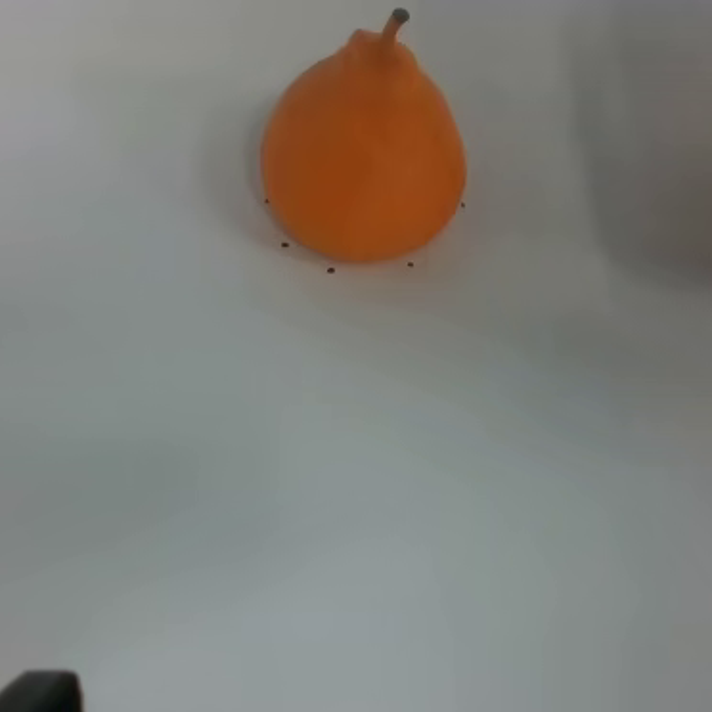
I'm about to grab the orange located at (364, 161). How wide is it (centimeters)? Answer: 8.3 centimeters.
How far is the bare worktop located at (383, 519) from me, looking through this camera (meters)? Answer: 0.424 meters.
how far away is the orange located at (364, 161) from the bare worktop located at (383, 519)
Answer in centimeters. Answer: 13.8 centimeters.
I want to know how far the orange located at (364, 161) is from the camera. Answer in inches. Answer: 17.5 inches.
